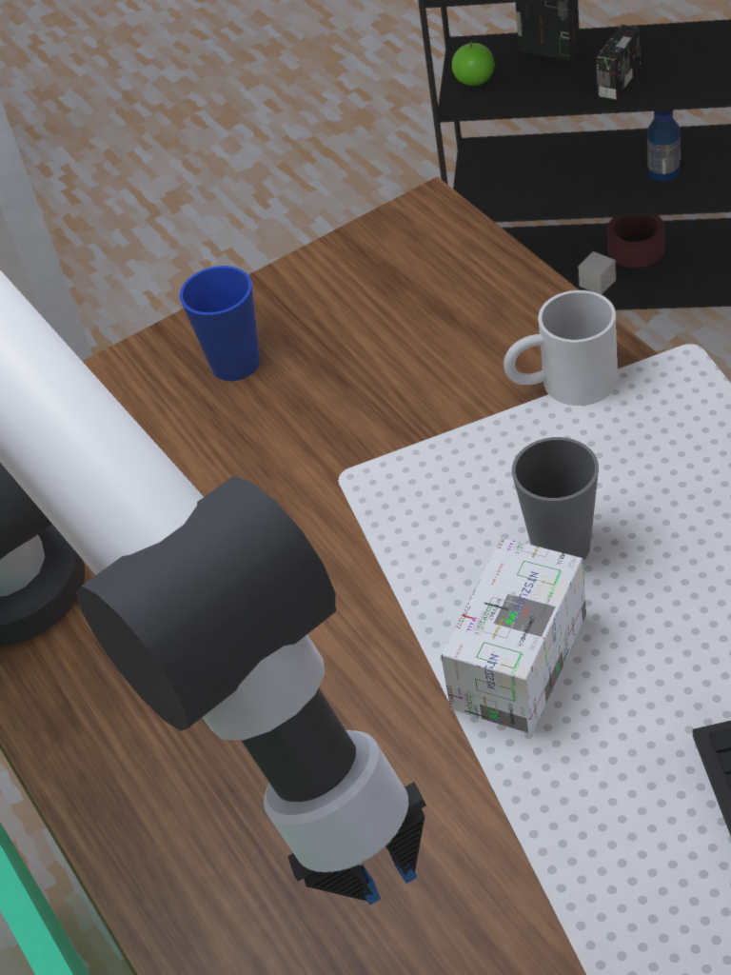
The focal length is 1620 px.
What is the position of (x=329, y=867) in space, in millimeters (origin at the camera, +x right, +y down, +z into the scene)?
(-21, 222, 946)

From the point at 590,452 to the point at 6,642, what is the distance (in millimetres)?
510

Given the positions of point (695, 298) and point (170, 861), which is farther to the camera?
point (695, 298)

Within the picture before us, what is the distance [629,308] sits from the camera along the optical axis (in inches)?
107.75

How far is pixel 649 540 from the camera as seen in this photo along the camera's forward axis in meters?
1.342

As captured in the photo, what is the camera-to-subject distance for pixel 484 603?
1.230m

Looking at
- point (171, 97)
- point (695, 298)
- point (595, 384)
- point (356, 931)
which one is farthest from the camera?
point (171, 97)

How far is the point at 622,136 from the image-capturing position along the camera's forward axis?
2723 millimetres

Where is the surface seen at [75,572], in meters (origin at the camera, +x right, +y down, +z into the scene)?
(-0.246, 0.072, 1.373)

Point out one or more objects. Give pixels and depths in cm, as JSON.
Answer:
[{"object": "cup", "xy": [558, 479], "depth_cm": 132.7}]

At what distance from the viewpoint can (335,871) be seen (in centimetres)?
96.4

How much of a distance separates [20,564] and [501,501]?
0.410 metres

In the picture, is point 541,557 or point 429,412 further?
point 429,412

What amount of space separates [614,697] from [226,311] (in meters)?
0.504

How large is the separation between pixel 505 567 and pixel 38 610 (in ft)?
1.292

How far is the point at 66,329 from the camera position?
2.405 metres

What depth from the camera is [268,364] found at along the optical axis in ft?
5.090

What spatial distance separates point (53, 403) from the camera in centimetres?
91.4
